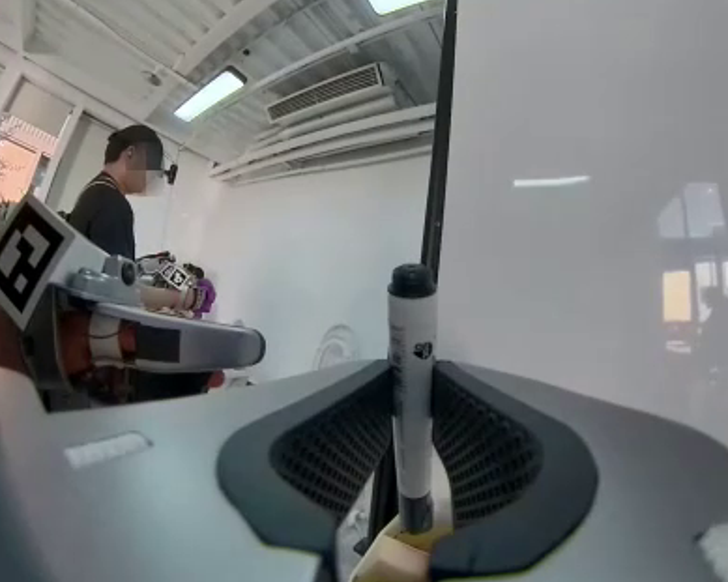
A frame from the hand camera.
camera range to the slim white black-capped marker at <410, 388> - 4.3 in
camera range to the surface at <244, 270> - 135.2 in
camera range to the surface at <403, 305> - 3.9 in
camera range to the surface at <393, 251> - 89.5 in
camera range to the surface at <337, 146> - 91.9 in
